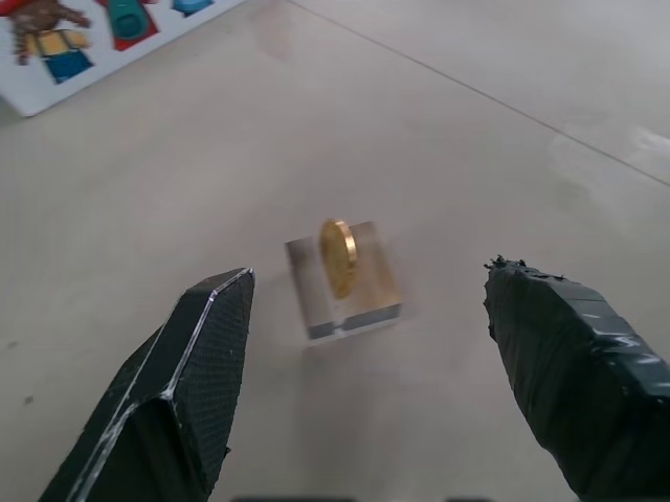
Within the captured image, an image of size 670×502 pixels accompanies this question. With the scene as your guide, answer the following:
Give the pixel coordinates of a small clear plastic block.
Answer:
[373, 291]

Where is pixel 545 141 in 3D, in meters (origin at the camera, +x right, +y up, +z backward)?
(0.101, 0.044, -0.186)

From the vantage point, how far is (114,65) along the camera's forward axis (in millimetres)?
223

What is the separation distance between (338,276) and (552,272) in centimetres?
7.8

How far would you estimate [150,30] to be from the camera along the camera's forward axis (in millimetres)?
227

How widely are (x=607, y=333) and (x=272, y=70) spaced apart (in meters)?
0.200

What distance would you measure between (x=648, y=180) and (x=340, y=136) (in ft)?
0.445

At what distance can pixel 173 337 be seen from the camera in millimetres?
67

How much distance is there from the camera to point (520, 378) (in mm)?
81

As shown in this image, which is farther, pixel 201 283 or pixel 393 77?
pixel 393 77

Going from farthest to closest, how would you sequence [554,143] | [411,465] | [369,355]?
[554,143] > [369,355] > [411,465]

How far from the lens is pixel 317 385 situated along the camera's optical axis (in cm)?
12.6

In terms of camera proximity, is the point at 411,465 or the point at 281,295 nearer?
the point at 411,465

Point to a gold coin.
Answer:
(337, 257)

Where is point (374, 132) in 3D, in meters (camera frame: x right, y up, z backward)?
(0.022, 0.049, -0.191)

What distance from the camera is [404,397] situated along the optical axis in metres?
0.121

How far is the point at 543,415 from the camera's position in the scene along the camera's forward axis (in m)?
0.073

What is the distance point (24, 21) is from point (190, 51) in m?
0.076

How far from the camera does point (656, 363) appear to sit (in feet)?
0.191
